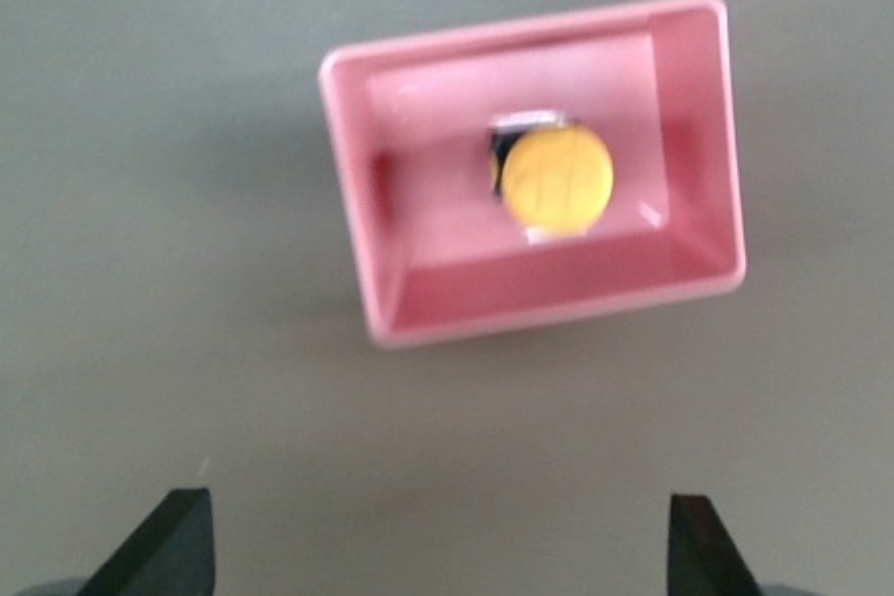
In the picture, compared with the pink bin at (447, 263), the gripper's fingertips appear lower.
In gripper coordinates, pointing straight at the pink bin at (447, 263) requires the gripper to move up.
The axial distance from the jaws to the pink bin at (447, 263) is 8 in.
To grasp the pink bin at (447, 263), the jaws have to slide left.
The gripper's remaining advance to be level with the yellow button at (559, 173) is 4 in.
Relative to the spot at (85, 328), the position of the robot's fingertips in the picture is lower.
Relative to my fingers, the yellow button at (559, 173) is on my right.
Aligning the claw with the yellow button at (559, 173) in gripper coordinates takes 1 in to the right and 3 in up.
